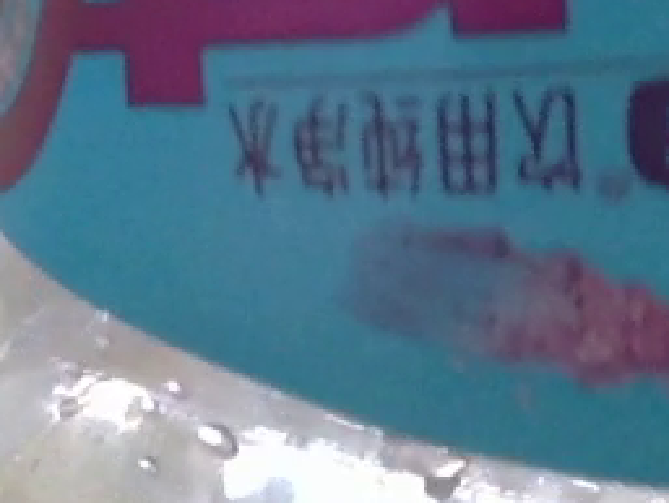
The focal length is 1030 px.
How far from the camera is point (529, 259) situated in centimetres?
7.9

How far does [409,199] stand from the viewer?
80 millimetres

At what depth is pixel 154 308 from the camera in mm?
87

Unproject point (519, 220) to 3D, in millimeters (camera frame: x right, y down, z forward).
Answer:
(14, -3, 79)

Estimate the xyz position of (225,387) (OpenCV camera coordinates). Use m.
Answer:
(-0.009, 0.011, 0.085)

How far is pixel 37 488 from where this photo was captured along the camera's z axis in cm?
8.8

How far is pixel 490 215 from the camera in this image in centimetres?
7.9

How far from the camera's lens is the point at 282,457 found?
0.08m

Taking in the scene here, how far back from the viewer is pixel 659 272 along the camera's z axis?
0.262 ft

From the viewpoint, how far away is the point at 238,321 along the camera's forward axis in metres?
0.08

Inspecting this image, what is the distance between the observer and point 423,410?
3.23 inches

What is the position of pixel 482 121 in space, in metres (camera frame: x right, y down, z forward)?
(0.011, -0.010, 0.078)
